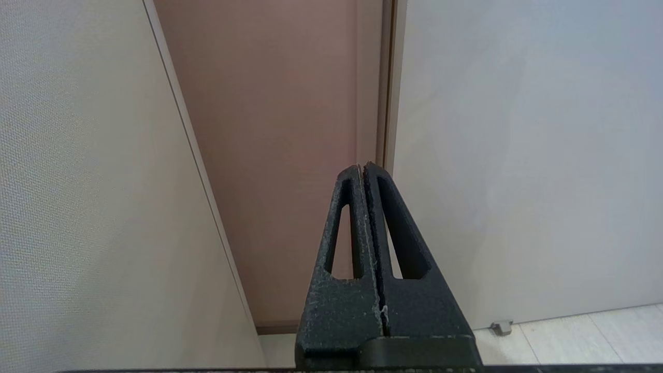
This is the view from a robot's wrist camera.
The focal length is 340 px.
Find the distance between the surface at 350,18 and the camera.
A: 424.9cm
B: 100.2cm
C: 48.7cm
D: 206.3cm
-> C
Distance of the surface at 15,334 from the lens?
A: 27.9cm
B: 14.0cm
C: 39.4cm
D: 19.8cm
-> D
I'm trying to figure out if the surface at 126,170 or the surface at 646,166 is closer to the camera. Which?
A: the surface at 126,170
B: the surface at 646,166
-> A
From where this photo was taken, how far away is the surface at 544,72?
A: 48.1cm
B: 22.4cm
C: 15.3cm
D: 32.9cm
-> A
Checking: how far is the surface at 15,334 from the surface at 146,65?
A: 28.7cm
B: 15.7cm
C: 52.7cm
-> A
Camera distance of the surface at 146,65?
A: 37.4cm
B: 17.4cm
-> A
